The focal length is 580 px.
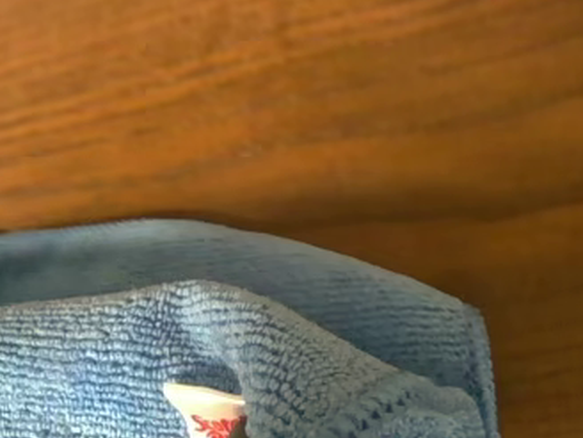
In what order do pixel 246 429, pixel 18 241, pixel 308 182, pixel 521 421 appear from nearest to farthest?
pixel 246 429, pixel 521 421, pixel 308 182, pixel 18 241

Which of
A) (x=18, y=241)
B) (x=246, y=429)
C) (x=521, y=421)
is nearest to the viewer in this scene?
(x=246, y=429)

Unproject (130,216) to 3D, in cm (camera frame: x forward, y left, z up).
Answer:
(17.8, 5.0, 0.1)

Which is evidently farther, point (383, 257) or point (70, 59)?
point (70, 59)

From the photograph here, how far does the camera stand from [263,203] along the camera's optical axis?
0.544 feet

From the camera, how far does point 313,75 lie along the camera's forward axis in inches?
6.76

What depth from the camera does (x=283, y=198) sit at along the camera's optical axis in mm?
165

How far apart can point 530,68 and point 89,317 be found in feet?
0.44

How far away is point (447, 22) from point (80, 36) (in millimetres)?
123

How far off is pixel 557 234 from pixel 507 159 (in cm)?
2.2

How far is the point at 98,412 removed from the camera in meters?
0.15

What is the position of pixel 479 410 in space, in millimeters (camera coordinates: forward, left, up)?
(132, -43, -44)

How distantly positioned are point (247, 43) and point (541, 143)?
90mm

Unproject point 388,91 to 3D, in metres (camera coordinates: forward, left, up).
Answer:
(0.164, -0.027, 0.035)

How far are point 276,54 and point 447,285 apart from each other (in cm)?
8.5

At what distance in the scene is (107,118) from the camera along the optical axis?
0.622ft

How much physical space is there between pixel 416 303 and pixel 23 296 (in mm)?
124

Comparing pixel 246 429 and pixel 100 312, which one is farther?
pixel 100 312

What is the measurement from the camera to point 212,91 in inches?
7.10

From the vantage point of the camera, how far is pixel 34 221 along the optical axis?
0.19m

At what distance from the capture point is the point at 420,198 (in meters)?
0.15

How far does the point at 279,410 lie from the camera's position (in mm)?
86

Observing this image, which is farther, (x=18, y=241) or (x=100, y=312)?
(x=18, y=241)
